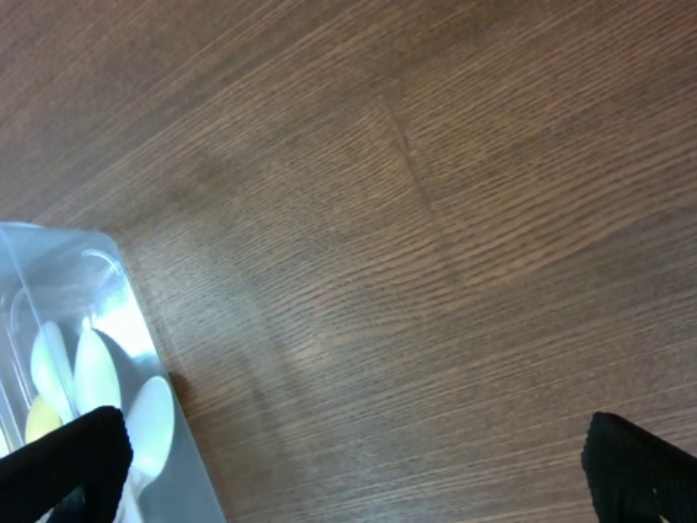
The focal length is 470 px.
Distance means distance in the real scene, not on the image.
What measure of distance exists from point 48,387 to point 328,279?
198mm

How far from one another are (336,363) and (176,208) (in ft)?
0.395

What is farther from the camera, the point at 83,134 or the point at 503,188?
the point at 83,134

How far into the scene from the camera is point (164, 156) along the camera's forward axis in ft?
0.843

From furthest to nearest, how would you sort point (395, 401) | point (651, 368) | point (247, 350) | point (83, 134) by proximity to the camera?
point (83, 134) > point (247, 350) > point (395, 401) > point (651, 368)

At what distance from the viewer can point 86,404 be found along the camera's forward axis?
280mm

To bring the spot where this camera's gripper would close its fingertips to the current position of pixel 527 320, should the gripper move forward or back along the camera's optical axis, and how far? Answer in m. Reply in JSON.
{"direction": "forward", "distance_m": 0.105}

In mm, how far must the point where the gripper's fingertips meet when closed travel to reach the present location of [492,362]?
128

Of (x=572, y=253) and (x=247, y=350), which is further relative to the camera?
(x=247, y=350)

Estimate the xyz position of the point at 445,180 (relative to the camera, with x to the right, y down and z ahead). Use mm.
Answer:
(43, -36, 209)

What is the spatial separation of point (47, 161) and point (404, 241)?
0.225 meters

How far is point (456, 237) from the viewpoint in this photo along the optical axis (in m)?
0.208

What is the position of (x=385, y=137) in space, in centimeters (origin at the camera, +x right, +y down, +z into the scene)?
(1.7, -5.7, 21.7)

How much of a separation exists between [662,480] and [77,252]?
0.969 ft

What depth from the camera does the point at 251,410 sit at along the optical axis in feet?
0.811

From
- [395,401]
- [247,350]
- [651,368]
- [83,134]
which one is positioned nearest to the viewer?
[651,368]

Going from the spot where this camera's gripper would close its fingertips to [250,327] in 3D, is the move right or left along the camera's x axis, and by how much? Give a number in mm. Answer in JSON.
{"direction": "left", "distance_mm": 52}

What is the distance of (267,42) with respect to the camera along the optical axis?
0.766ft

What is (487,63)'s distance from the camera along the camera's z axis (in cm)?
20.0

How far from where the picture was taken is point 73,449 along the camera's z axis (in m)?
0.078

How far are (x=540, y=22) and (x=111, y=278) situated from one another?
0.255 meters

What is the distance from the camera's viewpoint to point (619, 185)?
0.611 ft

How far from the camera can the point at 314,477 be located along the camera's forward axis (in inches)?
9.35

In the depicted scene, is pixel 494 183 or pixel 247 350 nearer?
pixel 494 183

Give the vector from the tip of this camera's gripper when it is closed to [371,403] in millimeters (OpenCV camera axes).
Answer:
(10, 33, 131)

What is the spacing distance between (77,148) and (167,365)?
138mm

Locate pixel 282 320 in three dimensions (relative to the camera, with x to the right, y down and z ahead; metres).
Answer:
(-0.033, 0.030, 0.239)
